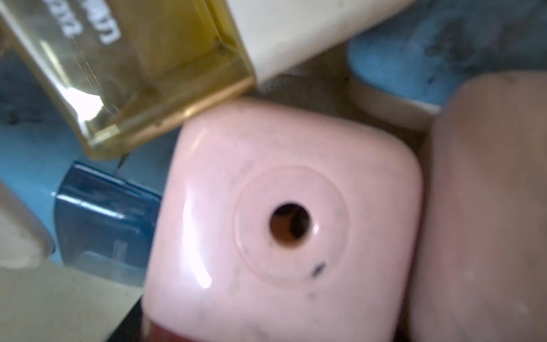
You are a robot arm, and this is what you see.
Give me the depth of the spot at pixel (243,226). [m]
0.067 m from the camera.

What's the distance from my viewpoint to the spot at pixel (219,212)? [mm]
The spot at pixel (219,212) sits about 66 mm away.

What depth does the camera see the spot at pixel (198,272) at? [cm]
Depth: 6.7 cm.

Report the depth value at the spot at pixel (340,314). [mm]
It's 70 mm away.

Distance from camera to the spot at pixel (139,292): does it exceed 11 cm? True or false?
True.

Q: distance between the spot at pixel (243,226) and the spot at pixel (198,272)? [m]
Best guess: 0.015 m.

